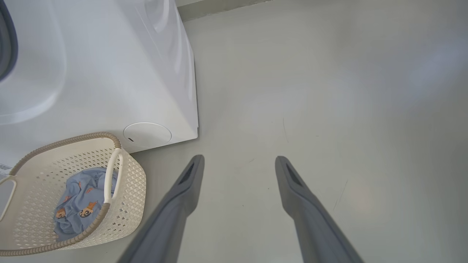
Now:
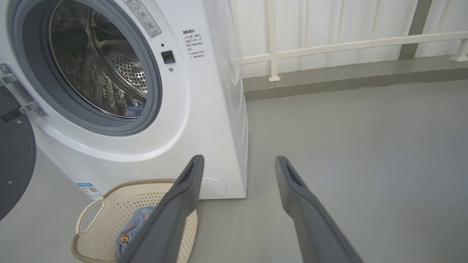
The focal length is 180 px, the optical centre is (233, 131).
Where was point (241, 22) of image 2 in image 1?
out of view
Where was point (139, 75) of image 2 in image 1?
out of view
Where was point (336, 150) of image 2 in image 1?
[297, 66]
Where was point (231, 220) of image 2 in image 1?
[184, 164]
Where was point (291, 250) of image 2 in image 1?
[253, 182]
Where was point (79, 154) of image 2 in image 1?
out of view
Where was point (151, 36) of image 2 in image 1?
out of view
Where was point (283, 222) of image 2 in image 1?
[243, 154]
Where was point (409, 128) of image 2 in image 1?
[373, 31]
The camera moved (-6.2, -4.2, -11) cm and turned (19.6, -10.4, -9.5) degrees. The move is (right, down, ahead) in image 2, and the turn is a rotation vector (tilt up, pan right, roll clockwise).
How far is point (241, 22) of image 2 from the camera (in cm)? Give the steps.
Same point in image 1: out of view, so can't triangulate
Depth by eye ~ 98.7 cm
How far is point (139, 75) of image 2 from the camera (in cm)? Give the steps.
Same point in image 1: out of view, so can't triangulate
Depth by eye ~ 68.4 cm
